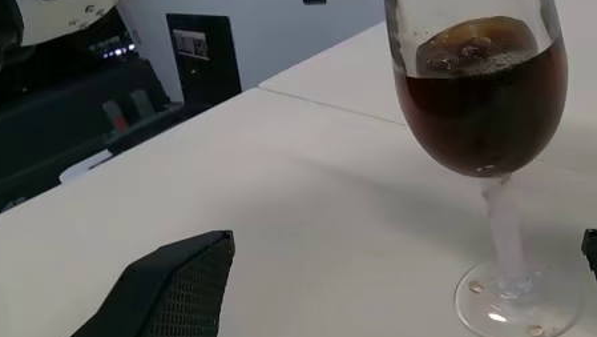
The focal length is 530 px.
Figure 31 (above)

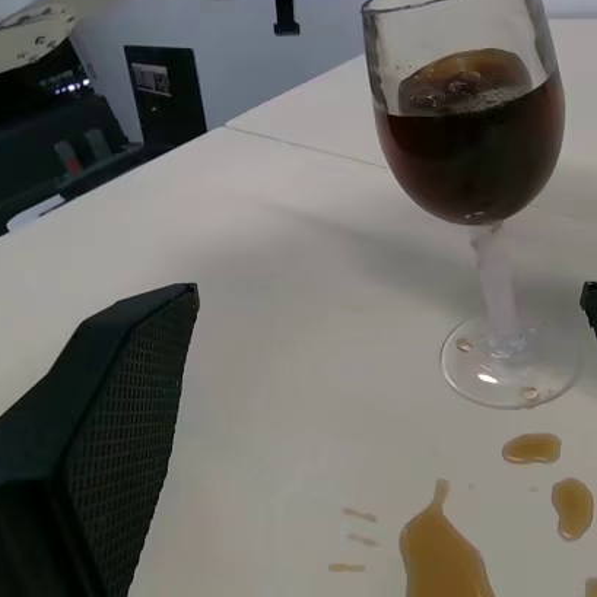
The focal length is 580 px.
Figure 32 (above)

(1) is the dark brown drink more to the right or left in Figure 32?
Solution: Right.
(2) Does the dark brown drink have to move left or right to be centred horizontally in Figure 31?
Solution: Left.
